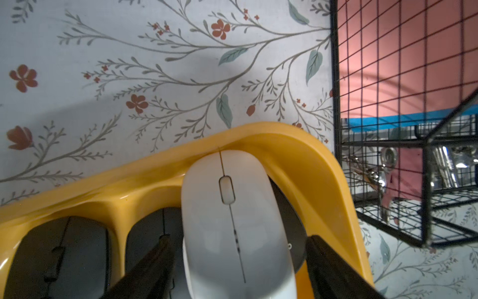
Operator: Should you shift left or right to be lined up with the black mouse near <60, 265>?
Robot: left
